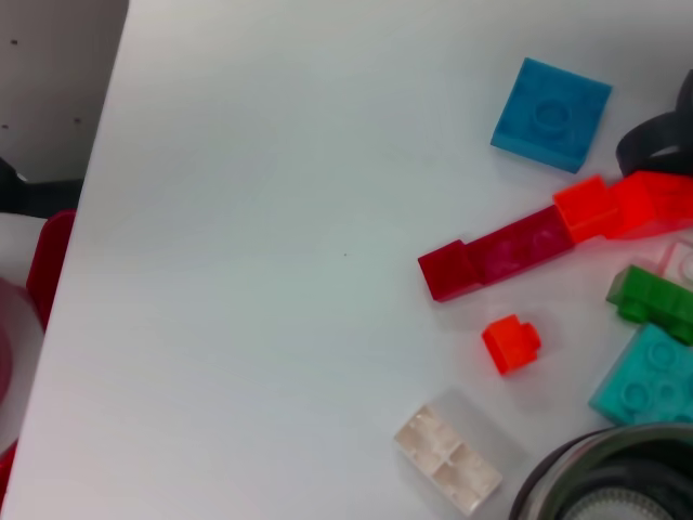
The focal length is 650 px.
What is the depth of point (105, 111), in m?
0.25
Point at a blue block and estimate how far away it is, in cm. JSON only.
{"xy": [554, 108], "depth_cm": 23.1}
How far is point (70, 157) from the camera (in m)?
0.79
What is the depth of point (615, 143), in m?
0.24
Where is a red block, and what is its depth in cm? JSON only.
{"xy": [513, 341], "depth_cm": 20.7}
